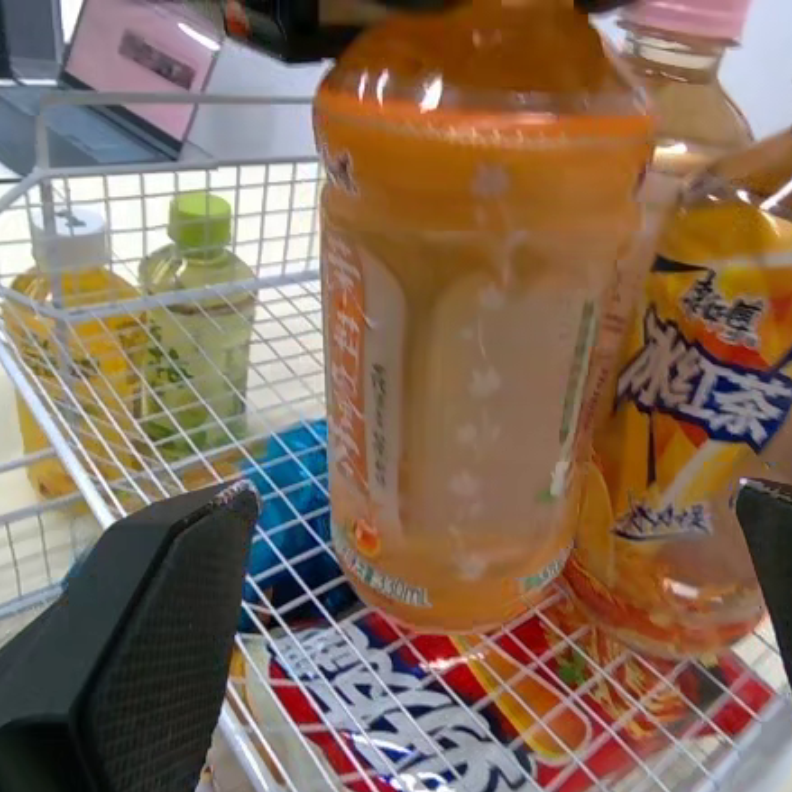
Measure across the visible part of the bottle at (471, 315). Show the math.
Actual size: about 5.3 cm
Edge pixels: (325, 321), (599, 310)
Size in pixels = sqrt((599 - 325)^2 + (321 - 310)^2) = 274 px
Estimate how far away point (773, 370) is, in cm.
14.5
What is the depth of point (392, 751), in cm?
24.3
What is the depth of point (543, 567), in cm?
16.9
